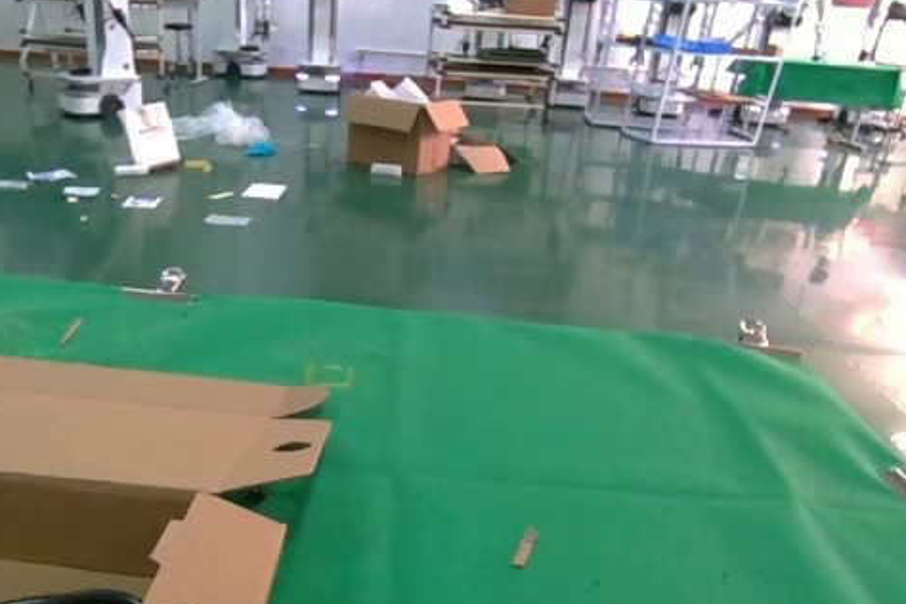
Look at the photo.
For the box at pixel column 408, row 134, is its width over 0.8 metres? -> No
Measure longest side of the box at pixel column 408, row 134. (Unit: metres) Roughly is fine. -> Approximately 0.59 metres
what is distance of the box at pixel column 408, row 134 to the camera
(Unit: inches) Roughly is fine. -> Approximately 160 inches
